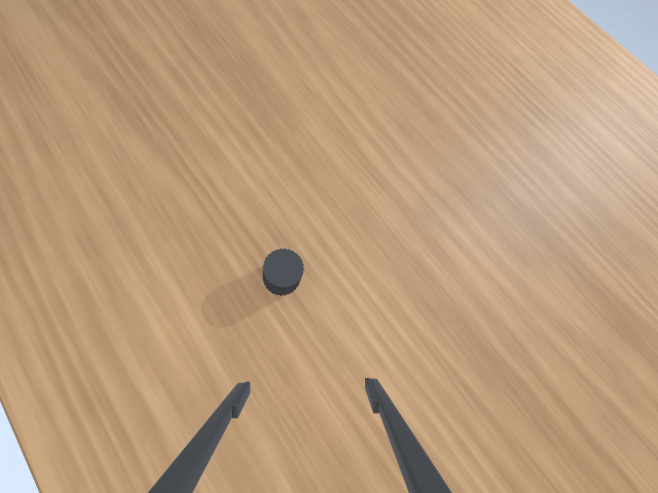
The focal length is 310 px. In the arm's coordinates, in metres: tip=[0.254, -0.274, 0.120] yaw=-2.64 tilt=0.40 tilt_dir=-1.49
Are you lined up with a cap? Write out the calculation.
Cap: at (283, 271)
Where the gripper would land: (296, 382)
Error right in the image ≈ -0.011 m
Error up in the image ≈ 0.063 m
Image right, in the arm's axes = (cos(yaw), sin(yaw)) = (cos(-2.64), sin(-2.64)) = (-0.877, -0.481)
Image up, in the arm's axes = (-sin(yaw), cos(yaw)) = (0.481, -0.877)
Move = error right · image right + error up · image up = -0.011 · (-0.877, -0.481) + 0.063 · (0.481, -0.877) = (0.040, -0.050) m
Goal = tip + move = (0.254, -0.274) + (0.040, -0.050) = (0.294, -0.324) m
Distance to move = √(0.040² + (-0.050)²) = 0.064 m
Lined up (within 0.02 m)? 0.064 ≥ 0.02, so no
